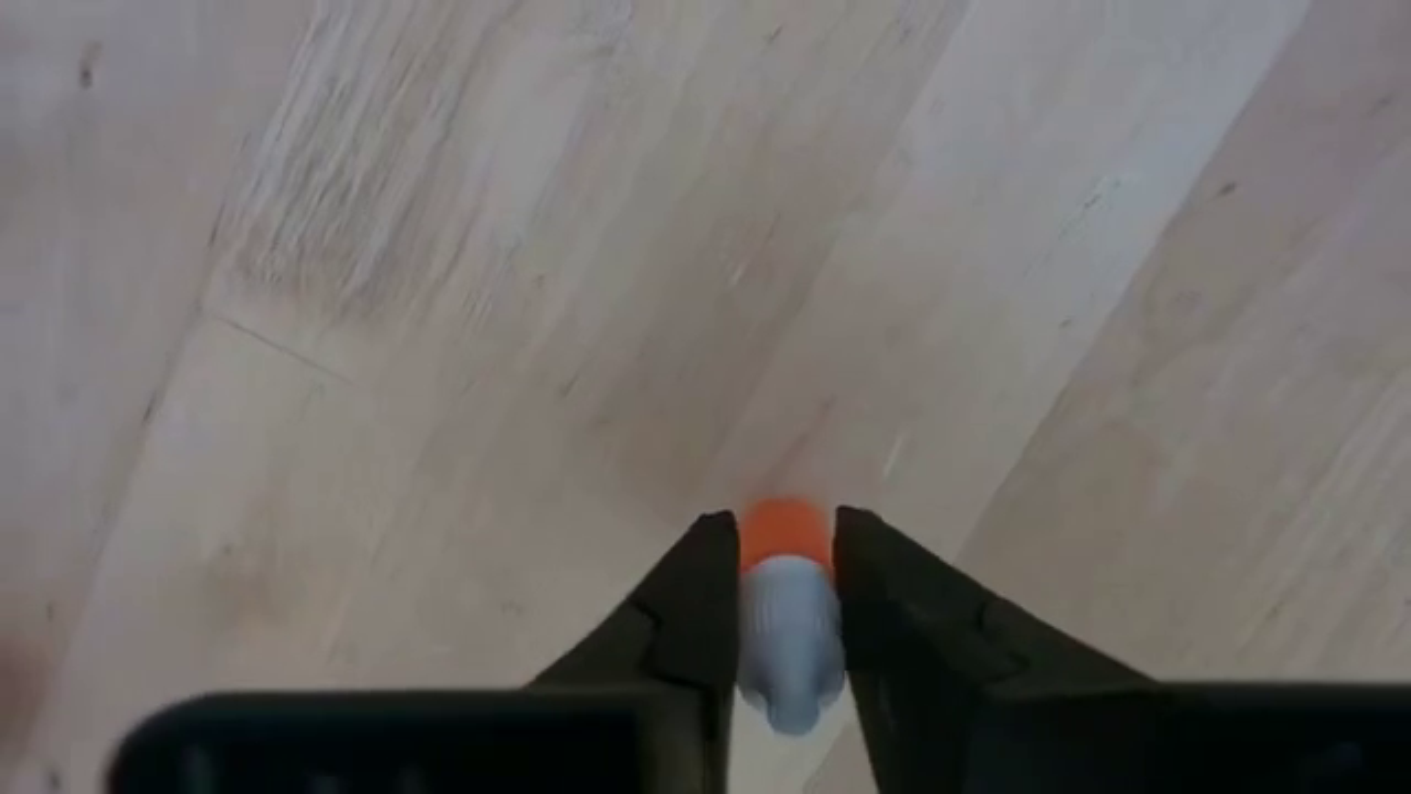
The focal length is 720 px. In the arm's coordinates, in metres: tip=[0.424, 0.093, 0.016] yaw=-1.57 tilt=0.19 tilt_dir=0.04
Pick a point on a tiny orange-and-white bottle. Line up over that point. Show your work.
Tiny orange-and-white bottle: at (788, 607)
Spot straight below the gripper: (777, 528)
Error right in the image ≈ 0.000 m
Error up in the image ≈ -0.004 m
Image right, in the arm's axes = (cos(yaw), sin(yaw)) = (cos(-1.57), sin(-1.57)) = (0.001, -1.000)
Image up, in the arm's axes = (-sin(yaw), cos(yaw)) = (1.000, 0.001)
Move = error right * image right + error up * image up = 0.000 * (0.001, -1.000) + (-0.004) * (1.000, 0.001) = (-0.004, 0.000) m
Goal = tip + move = (0.424, 0.093) + (-0.004, 0.000) = (0.420, 0.093) m
Distance to move = sqrt((-0.004)^2 + 0.000^2) = 0.004 m
Lined up before the move (within 0.02 m)? 0.004 < 0.02, so yes
